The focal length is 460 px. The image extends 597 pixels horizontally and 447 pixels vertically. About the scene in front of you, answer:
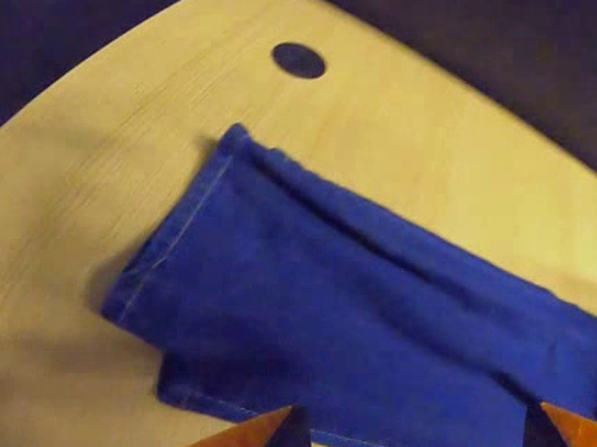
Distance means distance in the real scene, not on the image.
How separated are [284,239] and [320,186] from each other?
0.04 metres

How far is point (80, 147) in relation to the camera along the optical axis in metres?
0.25

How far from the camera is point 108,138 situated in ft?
0.86

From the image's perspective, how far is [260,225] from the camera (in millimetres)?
275

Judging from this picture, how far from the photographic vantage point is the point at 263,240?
271 mm

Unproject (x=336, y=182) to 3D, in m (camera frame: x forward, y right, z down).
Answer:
(0.316, 0.026, -0.033)

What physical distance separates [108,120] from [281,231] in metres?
0.14

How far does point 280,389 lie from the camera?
22.6cm

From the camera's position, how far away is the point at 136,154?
265 millimetres

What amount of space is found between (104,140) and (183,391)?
0.562 ft

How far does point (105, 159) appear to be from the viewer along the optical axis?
256 mm

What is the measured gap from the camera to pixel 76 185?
242mm

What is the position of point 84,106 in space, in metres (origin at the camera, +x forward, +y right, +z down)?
(0.264, -0.146, -0.083)

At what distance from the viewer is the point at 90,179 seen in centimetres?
24.6

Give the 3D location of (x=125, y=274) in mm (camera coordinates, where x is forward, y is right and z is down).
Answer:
(228, -95, 30)
